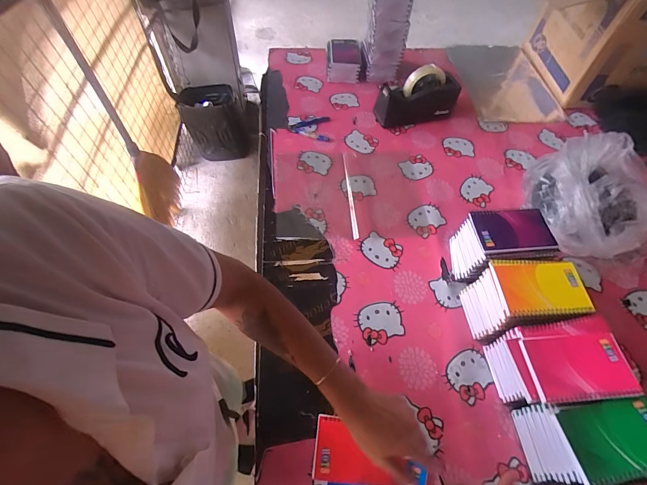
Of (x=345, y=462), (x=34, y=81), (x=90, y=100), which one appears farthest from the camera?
(x=90, y=100)

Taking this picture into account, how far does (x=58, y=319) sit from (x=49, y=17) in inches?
45.75

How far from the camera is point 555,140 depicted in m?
0.908

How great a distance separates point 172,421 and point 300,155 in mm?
673

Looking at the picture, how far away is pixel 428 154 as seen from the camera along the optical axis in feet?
2.821

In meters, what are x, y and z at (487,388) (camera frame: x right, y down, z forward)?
(0.268, 0.239, 0.554)

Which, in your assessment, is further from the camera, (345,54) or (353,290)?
(345,54)

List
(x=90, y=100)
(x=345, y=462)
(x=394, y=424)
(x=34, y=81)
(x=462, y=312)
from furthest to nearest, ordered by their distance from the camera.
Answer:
(x=90, y=100), (x=34, y=81), (x=462, y=312), (x=345, y=462), (x=394, y=424)

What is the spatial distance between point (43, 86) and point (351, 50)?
85.5 cm

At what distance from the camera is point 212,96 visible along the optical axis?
1925mm

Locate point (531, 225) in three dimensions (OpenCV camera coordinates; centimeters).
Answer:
(35.6, -2.9, 57.7)

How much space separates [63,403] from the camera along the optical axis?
7.19 inches

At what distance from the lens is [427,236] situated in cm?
71.2

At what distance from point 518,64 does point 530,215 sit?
3.065ft

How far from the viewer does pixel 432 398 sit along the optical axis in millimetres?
544

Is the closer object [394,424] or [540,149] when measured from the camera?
[394,424]

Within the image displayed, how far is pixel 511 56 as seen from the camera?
1207 mm

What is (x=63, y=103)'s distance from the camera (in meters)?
0.991

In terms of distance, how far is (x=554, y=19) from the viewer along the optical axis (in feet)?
3.420

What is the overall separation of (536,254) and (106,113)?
4.418ft

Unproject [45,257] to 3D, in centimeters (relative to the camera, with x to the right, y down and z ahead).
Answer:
(-16.6, 0.9, 20.2)

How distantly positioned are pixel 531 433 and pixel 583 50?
1026 millimetres

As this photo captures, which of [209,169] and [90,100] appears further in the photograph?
[209,169]
